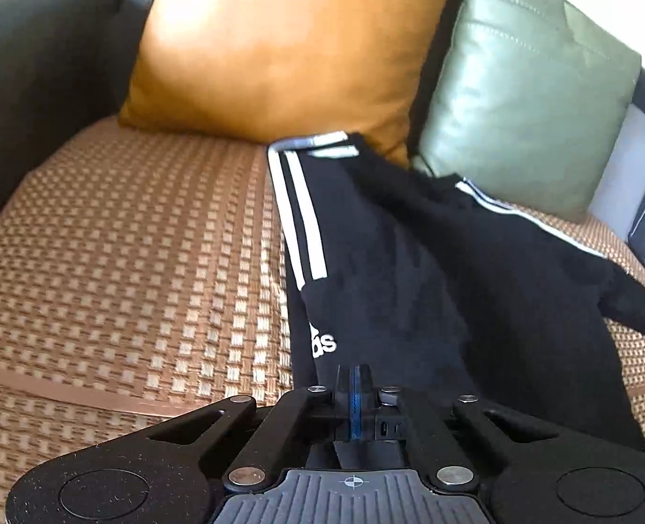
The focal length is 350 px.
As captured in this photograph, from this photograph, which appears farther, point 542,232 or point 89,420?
point 542,232

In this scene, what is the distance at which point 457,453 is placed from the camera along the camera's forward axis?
6.2 centimetres

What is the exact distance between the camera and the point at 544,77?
1.304ft

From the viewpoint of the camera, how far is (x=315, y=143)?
1.354 feet

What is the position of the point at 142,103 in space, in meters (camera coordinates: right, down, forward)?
(-0.235, -0.207, 0.383)

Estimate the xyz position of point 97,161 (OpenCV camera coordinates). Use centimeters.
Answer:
(-27.8, -12.7, 36.0)

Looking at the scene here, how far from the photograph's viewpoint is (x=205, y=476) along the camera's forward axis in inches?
2.25

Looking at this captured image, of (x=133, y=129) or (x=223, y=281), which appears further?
(x=133, y=129)

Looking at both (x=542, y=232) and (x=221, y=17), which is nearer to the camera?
(x=221, y=17)

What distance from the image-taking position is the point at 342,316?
24.7 cm

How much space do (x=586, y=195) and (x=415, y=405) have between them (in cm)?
68.1

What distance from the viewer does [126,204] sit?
0.322 metres

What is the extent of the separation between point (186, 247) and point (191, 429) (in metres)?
0.249

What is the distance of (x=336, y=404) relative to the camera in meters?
0.099

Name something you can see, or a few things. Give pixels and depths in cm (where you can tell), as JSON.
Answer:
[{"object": "dark curved armrest", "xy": [29, 62]}, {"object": "green cushion", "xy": [526, 81], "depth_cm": 40.5}, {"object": "sofa seat", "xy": [114, 261], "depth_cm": 27.3}, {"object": "black track garment", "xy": [398, 270], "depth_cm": 28.7}, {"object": "orange cushion", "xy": [280, 48], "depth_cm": 35.4}]

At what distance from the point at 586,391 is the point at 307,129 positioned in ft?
1.452

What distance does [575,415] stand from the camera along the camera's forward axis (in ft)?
0.844

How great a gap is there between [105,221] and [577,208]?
75.4cm
